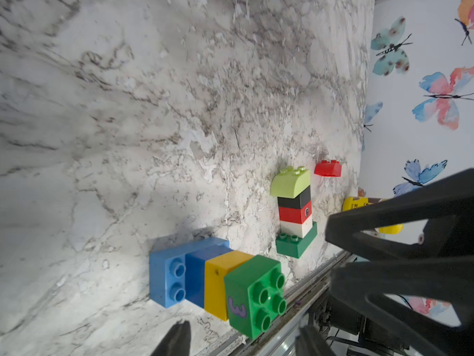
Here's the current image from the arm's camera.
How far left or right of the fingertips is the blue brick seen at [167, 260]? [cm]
4.8 centimetres to the left
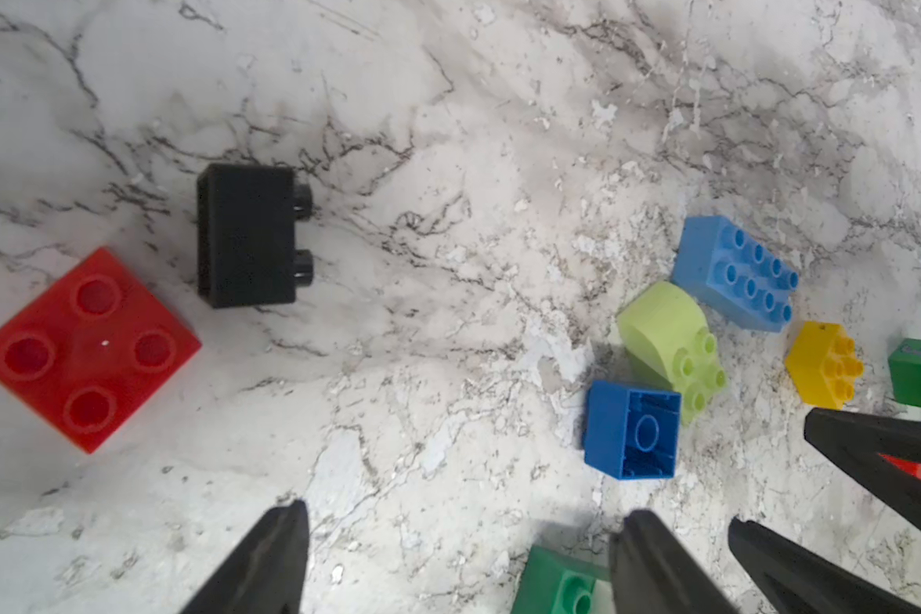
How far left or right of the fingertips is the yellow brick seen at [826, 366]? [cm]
20.2 centimetres to the right
